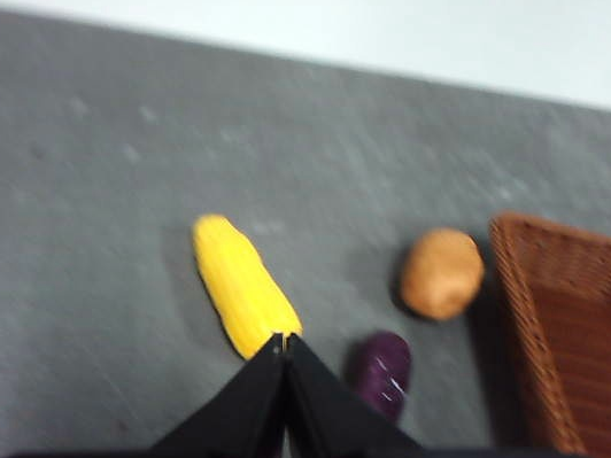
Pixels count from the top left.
If your eyes travel down the frame, which of the potato or the eggplant is the final one they meet?
The eggplant
Which gripper side, left or right, should face the potato for a sideways push, as the camera sees it?
Right
Which side edge, right or left, could the potato reach with the shorter sideways trip?
Right
If the photo is rotated 90 degrees clockwise, which ends up farther right: the eggplant or the potato?
The potato
If the gripper slid straight sideways into the eggplant, which side of the eggplant, as the camera sees it, would take the hit, right or left?
Left
